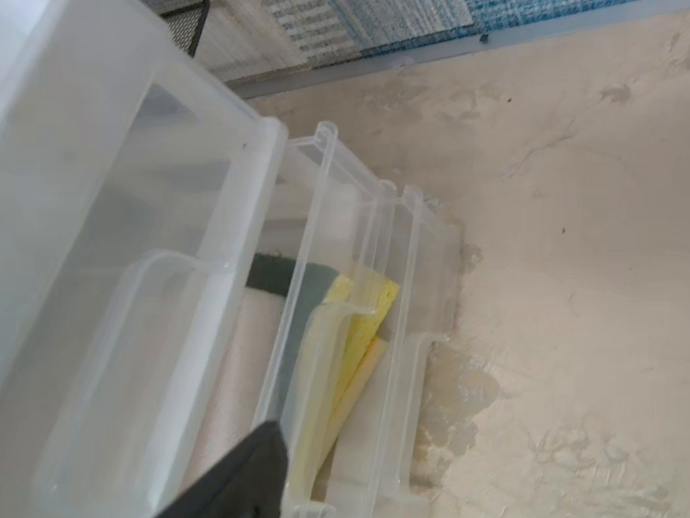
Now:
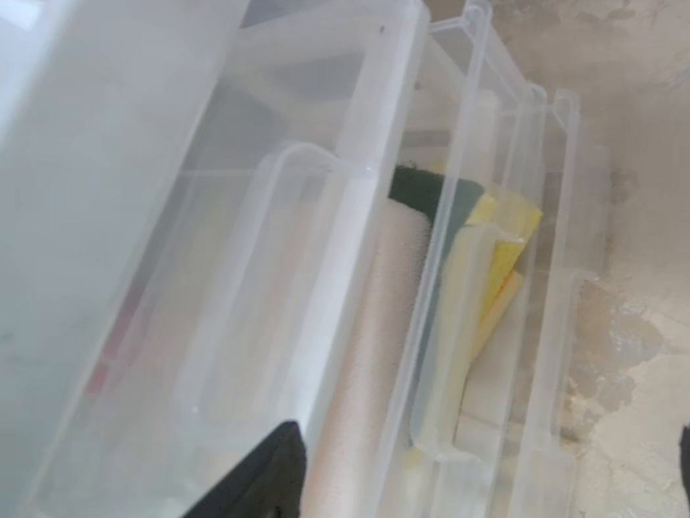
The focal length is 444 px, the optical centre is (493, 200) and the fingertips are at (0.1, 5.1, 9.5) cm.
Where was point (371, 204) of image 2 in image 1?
[228, 296]
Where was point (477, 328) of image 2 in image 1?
[337, 393]
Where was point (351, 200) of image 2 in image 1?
[210, 293]
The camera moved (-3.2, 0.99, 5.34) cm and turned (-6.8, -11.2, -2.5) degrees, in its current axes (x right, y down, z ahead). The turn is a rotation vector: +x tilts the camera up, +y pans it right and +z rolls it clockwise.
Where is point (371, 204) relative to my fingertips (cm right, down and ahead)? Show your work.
In image 1: (228, 296)
Lens distortion: small
With the camera's turn undone = (228, 296) rotated by (6.8, 11.2, 2.5) degrees = (335, 227)
Parallax in x = 335 - 371 = -36 px
Pixels from centre = 335 - 493 = -158 px
Depth = (focal length · move right - pixels from centre · move ahead) / parallax = (444 · (-3.2) - (-158) · 5.34) / (-36) = (-1420.8 - (-843.72)) / (-36) = -577.08 / (-36) = 16.0 cm
Right of the camera = (x - centre x) · depth / focal length = (371 - 493) · 16.0 / 444 = -4.4 cm
Down from the camera = (y - centre y) · depth / focal length = (204 - 200) · 16.0 / 444 = 0.1 cm
From the fingertips = (right, down, depth) - fingertips = (-4.4, 0.1, 16.0) - (0.1, 5.1, 9.5) = (-4.5, -5.0, 6.5) cm
Would closing now pinch that exact spot? no
